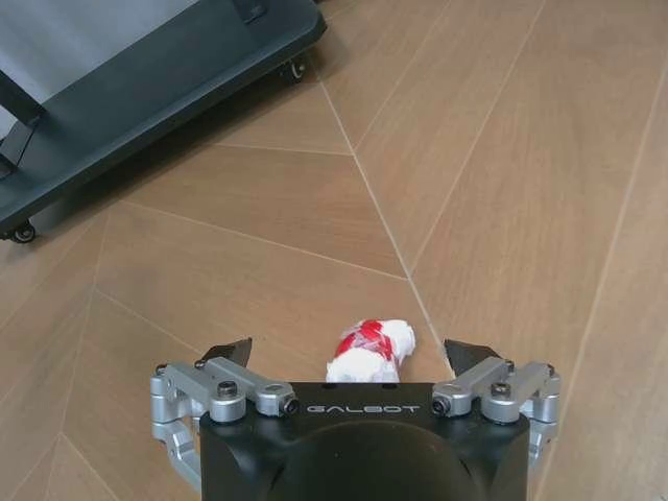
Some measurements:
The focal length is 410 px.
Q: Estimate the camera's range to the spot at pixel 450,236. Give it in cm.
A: Approximately 38.3 cm.
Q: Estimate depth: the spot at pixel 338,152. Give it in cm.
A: Approximately 52.4 cm.
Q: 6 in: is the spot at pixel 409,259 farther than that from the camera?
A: Yes.
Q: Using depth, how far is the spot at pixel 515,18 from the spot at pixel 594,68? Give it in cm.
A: Approximately 15.8 cm.
